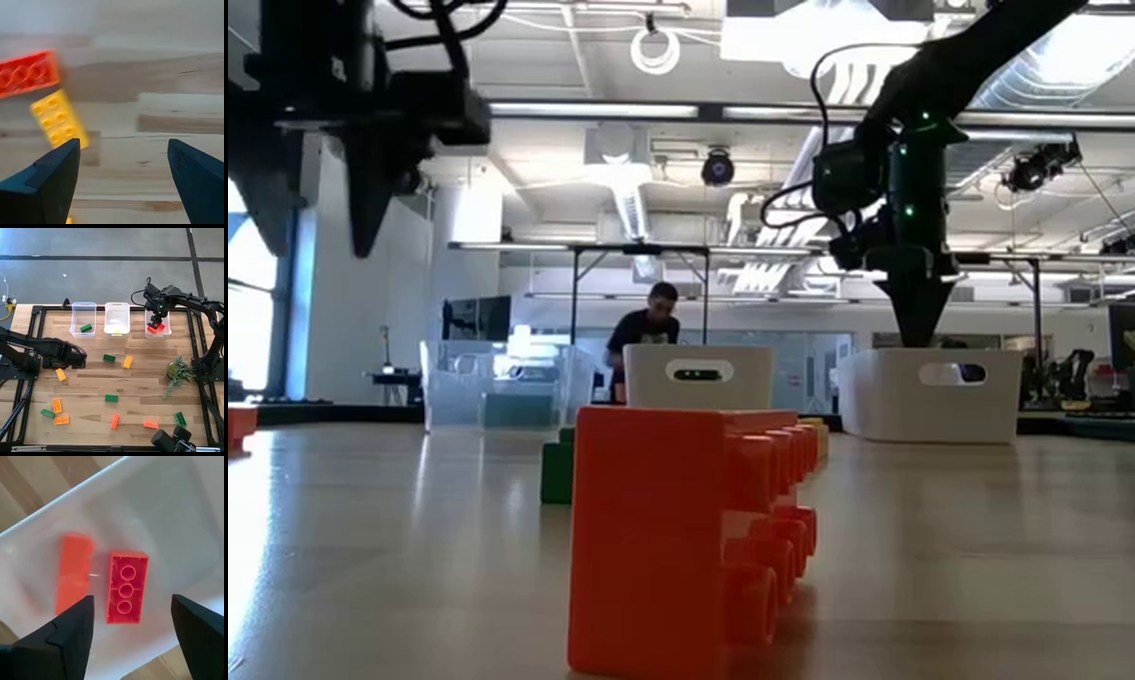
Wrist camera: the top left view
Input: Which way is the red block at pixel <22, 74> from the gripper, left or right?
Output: Left.
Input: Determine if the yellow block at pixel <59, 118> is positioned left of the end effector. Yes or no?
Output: Yes.
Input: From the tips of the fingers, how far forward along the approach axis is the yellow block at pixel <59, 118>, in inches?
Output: 3.5 in.
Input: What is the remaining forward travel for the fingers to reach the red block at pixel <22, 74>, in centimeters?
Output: 9.5 cm.
